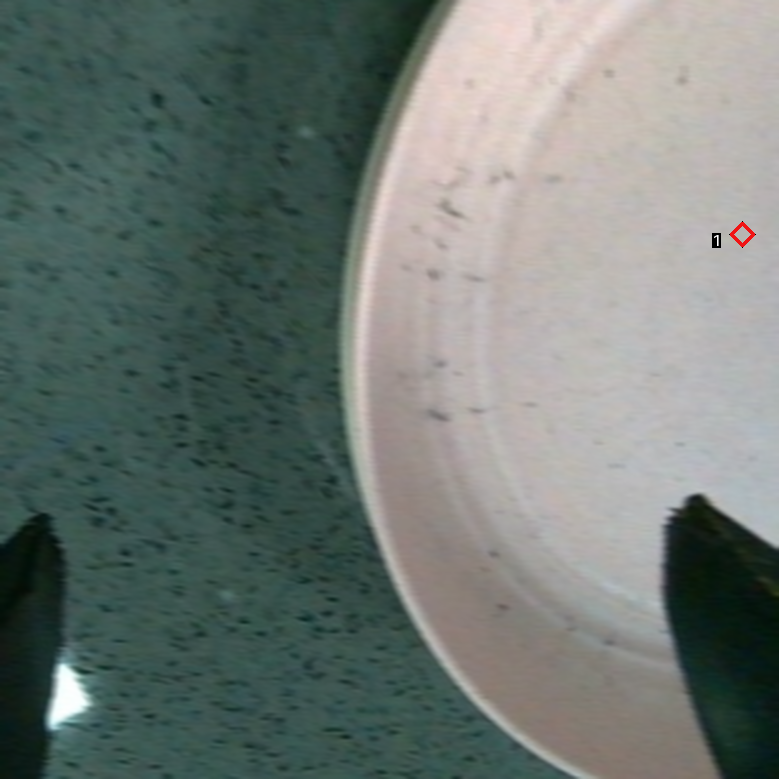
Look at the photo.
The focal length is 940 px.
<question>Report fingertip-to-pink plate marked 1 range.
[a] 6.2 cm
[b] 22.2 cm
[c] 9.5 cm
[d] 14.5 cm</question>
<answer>[d]</answer>
